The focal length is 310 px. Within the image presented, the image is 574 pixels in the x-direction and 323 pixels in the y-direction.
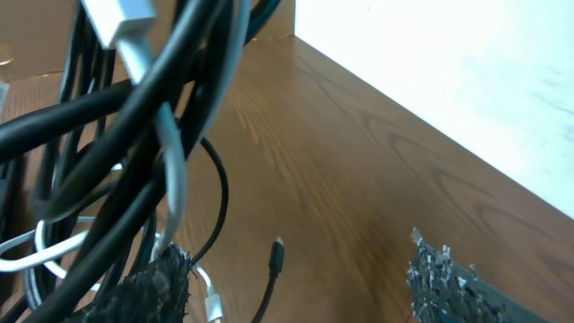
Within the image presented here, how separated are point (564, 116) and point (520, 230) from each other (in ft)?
0.57

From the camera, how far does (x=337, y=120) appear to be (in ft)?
2.16

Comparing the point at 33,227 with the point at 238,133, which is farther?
the point at 238,133

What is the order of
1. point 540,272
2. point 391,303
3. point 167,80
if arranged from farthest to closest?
point 540,272, point 391,303, point 167,80

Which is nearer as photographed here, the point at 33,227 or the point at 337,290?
the point at 337,290

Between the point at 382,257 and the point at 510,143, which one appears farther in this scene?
the point at 510,143

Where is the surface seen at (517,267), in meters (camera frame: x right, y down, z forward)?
(0.299, 0.138, 0.394)

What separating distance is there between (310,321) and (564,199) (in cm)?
42.8

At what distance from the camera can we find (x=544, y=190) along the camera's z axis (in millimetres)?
481

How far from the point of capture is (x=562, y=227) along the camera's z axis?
44.4 cm

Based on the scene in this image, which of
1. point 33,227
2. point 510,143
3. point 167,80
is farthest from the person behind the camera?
point 510,143

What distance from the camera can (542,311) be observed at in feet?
1.16

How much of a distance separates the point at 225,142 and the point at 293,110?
0.17m

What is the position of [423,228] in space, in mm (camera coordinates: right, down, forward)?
(196, 96, 442)

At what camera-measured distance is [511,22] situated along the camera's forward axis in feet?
1.51

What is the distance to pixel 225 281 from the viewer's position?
1.251 ft

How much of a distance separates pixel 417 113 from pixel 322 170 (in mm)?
288

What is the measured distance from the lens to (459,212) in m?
0.47

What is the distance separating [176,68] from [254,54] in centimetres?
91.2

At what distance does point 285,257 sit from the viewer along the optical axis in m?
0.41

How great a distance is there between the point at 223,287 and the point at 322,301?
120 mm

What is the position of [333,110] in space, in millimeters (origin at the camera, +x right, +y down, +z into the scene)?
(104, -113, 689)

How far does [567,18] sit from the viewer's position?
0.40 metres
